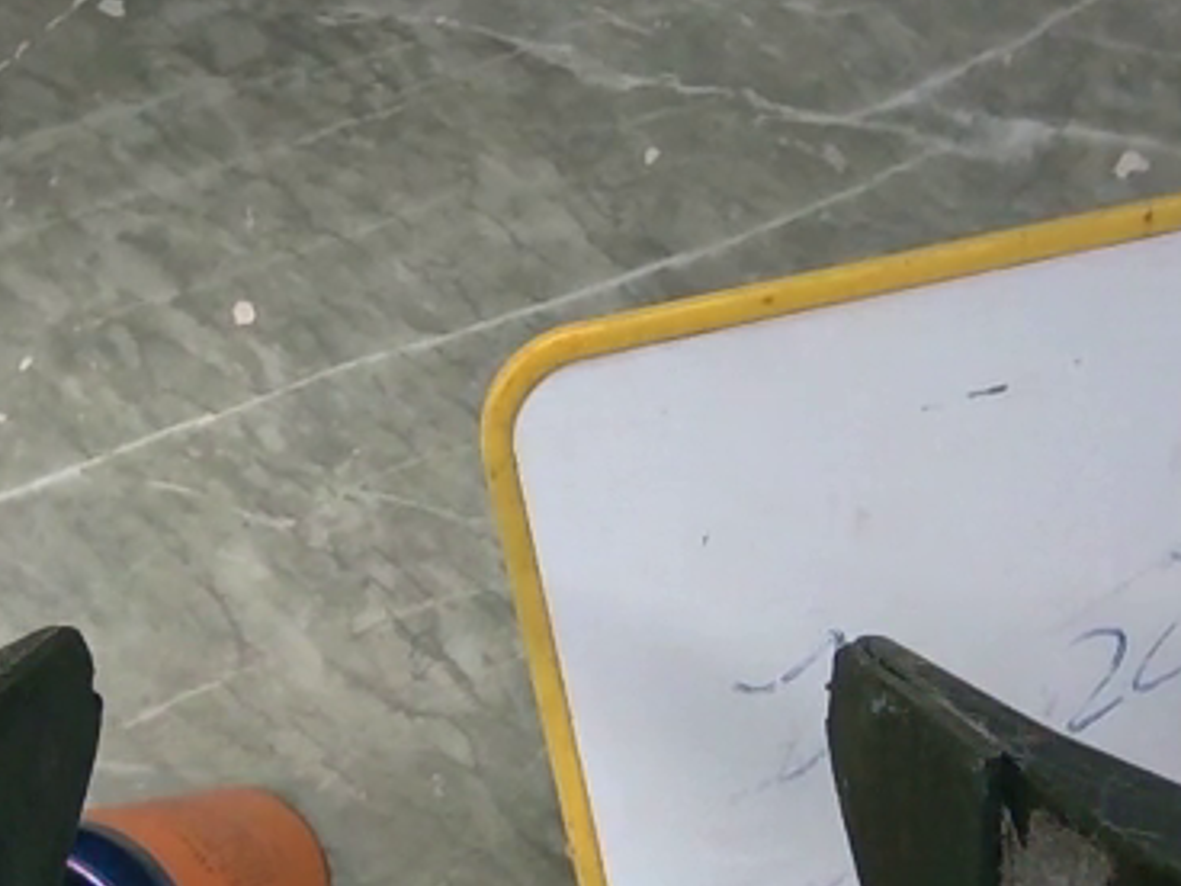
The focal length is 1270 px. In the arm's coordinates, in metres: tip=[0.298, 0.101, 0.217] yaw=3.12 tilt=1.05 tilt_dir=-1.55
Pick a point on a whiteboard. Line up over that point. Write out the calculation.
Whiteboard: at (1172, 483)
Spot straight below the gripper: (529, 675)
Error right in the image ≈ 0.126 m
Error up in the image ≈ 0.038 m
Image right, in the arm's axes = (cos(yaw), sin(yaw)) = (cos(3.12), sin(3.12)) = (-1.000, 0.022)
Image up, in the arm's axes = (-sin(yaw), cos(yaw)) = (-0.022, -1.000)
Move = error right * image right + error up * image up = 0.126 * (-1.000, 0.022) + 0.038 * (-0.022, -1.000) = (-0.127, -0.035) m
New position = tip + move = (0.298, 0.101) + (-0.127, -0.035) = (0.171, 0.066) m
Length of the move = sqrt((-0.127)^2 + (-0.035)^2) = 0.132 m
Lined up to begin with (within 0.02 m)? 0.132 >= 0.02, so no
